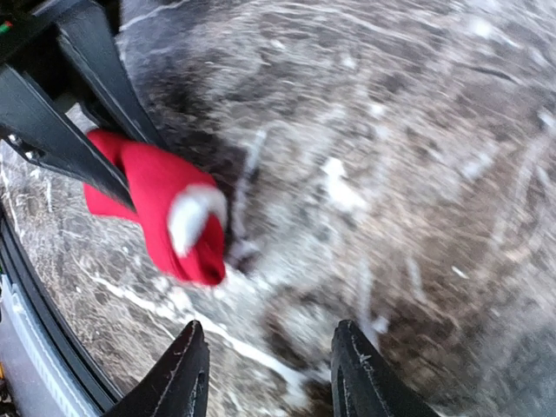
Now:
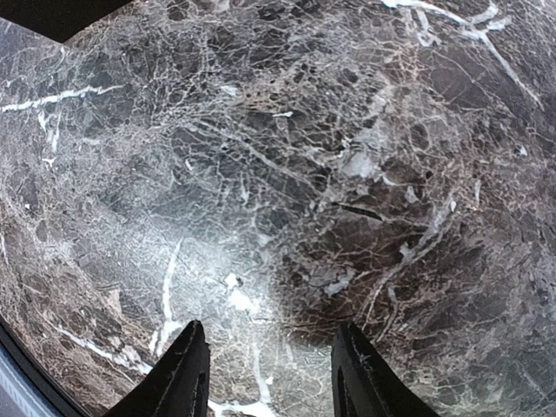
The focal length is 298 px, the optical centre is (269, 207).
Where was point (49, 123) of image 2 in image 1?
hidden
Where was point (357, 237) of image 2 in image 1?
[493, 102]
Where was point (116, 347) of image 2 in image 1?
[161, 291]
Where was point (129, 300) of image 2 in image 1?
hidden
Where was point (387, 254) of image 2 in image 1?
[531, 124]
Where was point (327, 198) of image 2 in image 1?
[451, 59]
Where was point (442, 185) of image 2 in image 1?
out of view
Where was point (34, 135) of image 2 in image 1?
hidden
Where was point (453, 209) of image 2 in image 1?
out of view
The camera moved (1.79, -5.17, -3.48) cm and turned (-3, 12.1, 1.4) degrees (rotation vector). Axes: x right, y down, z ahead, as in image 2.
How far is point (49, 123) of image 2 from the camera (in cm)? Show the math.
In image 1: hidden, so can't triangulate
Estimated depth ≈ 16.9 cm
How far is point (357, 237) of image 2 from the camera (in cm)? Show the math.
In image 1: (493, 102)
Lens distortion: too large to triangulate
Estimated depth ≈ 11.9 cm
